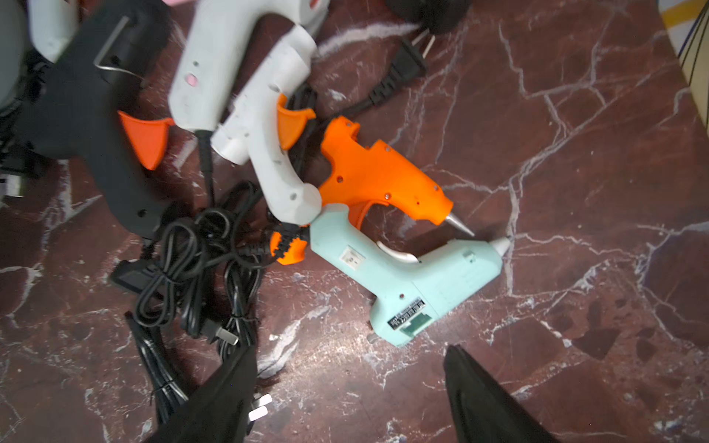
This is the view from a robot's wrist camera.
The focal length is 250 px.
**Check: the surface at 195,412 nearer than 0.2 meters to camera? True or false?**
true

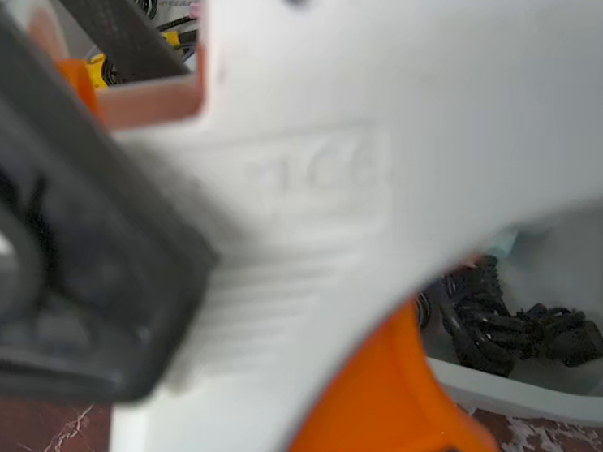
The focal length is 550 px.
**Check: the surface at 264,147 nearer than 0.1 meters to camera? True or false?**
true

